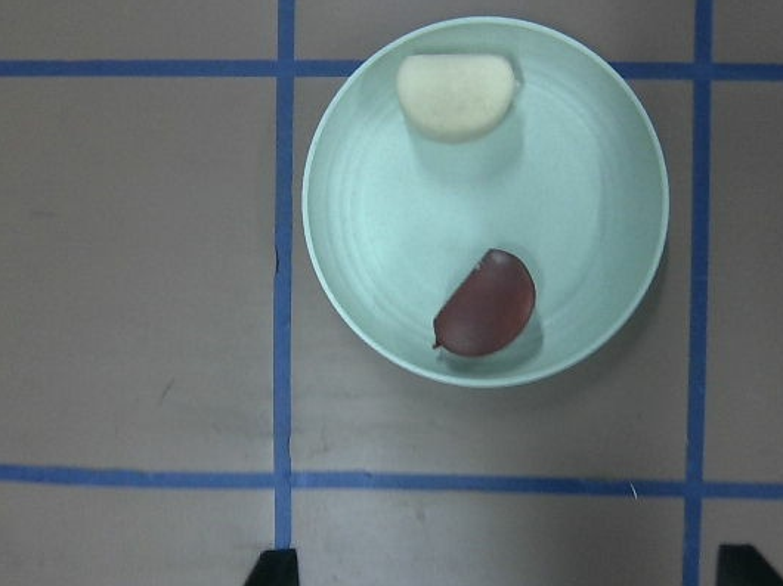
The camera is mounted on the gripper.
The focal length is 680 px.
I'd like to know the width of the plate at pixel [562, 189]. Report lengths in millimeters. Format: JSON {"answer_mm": 200}
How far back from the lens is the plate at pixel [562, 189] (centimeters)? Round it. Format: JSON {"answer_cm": 39}
